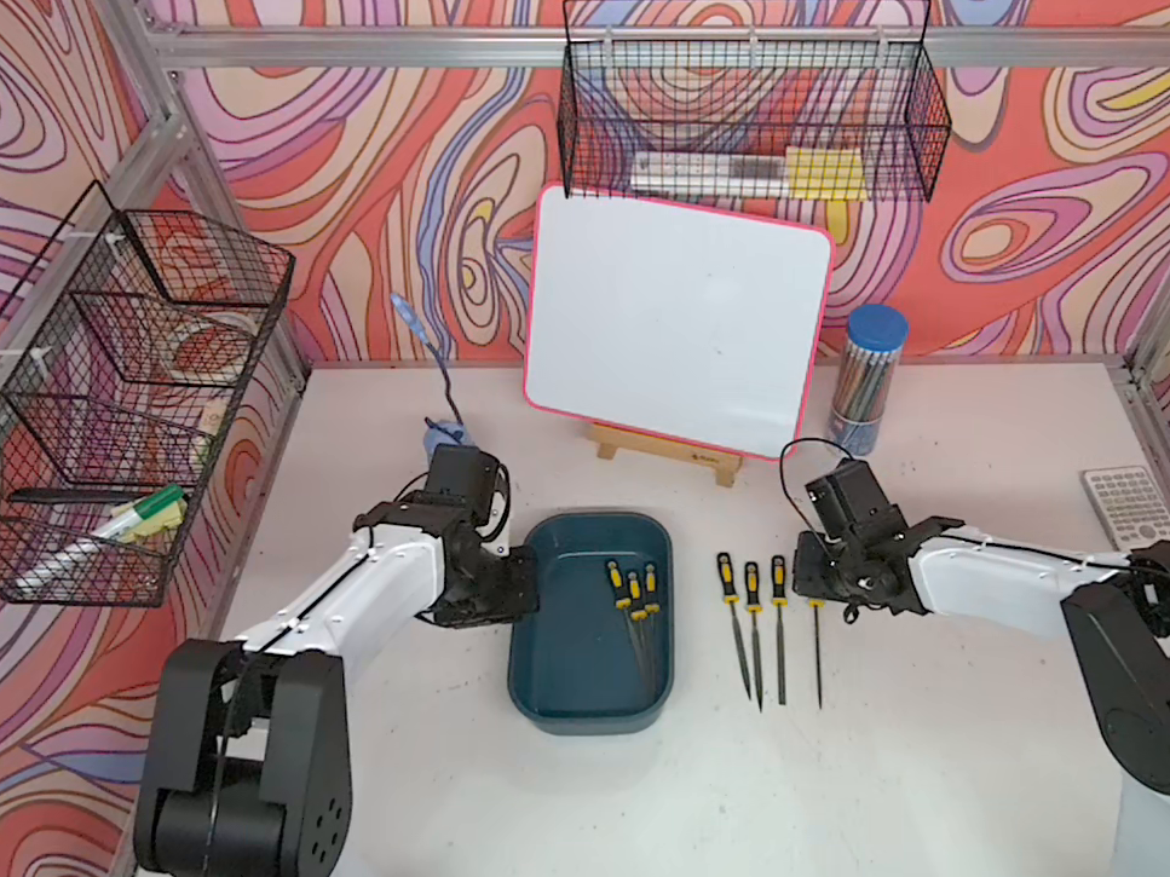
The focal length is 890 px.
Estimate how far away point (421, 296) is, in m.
1.18
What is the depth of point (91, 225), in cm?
81.6
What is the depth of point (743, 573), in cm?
100.5
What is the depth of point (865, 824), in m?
0.85
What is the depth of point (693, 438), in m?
1.08
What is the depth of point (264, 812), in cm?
46.0
